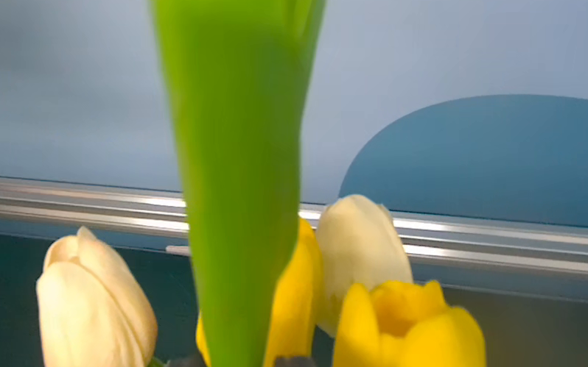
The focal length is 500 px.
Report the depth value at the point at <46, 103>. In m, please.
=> About 0.483 m
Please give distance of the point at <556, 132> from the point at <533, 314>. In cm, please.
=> About 17.3 cm
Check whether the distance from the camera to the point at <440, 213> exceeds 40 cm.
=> Yes
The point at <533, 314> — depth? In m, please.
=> About 0.525 m
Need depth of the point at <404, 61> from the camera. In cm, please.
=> About 41.8 cm
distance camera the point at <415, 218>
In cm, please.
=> About 48.6 cm
